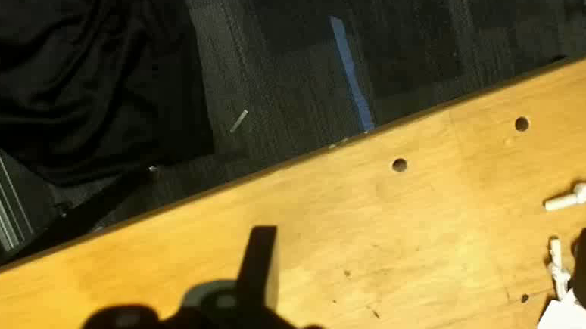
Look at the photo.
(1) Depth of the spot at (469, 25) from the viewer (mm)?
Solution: approximately 1200 mm
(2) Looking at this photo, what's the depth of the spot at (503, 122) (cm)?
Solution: approximately 34.3 cm
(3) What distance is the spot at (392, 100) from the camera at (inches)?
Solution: approximately 49.2 in
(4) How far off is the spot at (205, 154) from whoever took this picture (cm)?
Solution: approximately 128.8 cm
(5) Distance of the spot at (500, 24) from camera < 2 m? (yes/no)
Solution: yes
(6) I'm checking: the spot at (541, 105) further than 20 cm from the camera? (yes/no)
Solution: yes
